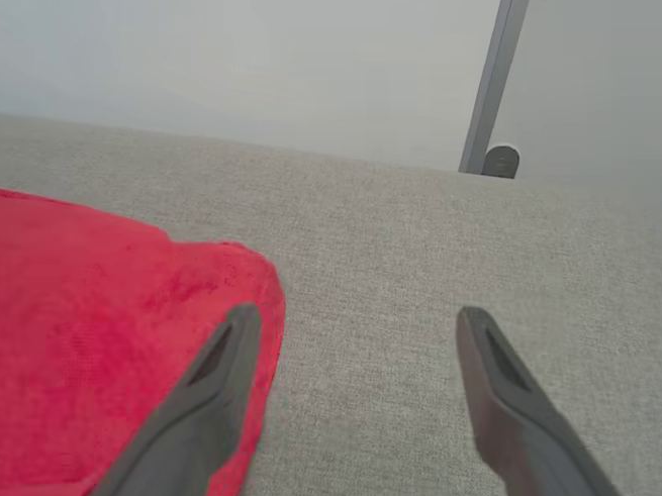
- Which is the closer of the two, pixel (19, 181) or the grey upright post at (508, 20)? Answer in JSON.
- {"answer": "pixel (19, 181)"}
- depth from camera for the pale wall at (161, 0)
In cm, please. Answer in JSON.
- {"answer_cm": 49.4}
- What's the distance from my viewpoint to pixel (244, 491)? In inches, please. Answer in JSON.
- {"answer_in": 7.3}
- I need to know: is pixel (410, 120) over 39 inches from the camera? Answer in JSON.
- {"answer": false}
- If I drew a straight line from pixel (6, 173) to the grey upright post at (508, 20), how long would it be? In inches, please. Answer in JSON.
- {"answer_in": 17.9}
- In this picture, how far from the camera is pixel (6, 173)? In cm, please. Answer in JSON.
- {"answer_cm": 32.2}
